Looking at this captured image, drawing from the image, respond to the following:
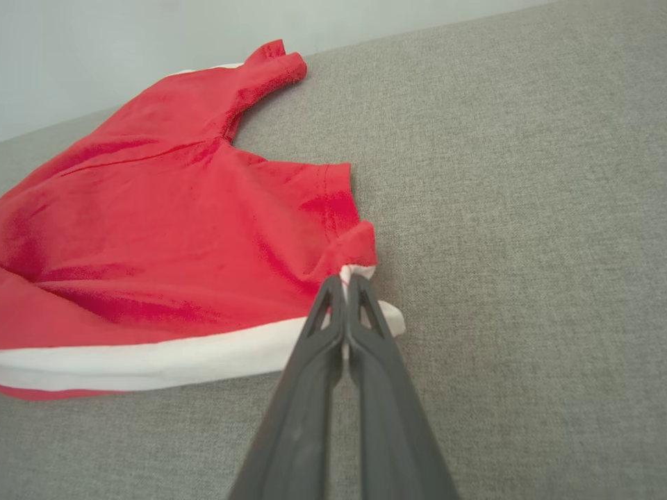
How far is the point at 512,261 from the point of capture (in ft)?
0.465

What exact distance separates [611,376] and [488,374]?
4.2cm

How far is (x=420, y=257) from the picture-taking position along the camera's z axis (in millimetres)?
154

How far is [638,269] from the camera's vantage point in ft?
0.412

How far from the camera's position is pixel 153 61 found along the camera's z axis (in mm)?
471

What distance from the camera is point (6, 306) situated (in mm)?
172

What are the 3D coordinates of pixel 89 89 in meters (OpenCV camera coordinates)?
(-0.367, -0.242, 0.523)

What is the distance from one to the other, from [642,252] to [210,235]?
7.85 inches

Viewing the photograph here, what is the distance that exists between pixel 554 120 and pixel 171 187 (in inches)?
8.79

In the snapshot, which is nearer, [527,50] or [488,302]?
[488,302]

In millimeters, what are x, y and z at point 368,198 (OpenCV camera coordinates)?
(18, -27, 179)

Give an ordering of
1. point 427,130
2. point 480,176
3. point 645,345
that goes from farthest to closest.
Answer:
point 427,130, point 480,176, point 645,345

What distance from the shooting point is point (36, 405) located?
17.7 centimetres

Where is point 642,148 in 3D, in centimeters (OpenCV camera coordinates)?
(14.9, -4.9, 15.1)

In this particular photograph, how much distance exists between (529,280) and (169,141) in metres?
0.232

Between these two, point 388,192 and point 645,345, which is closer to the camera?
point 645,345

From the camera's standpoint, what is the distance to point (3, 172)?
0.349 meters

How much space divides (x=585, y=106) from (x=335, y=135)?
0.464 feet

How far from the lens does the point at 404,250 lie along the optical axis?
15.8 centimetres

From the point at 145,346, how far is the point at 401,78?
0.718 ft

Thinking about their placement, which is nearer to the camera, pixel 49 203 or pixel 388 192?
pixel 388 192

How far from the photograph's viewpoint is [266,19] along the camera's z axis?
407 millimetres

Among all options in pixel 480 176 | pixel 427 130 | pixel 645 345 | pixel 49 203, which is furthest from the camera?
pixel 49 203
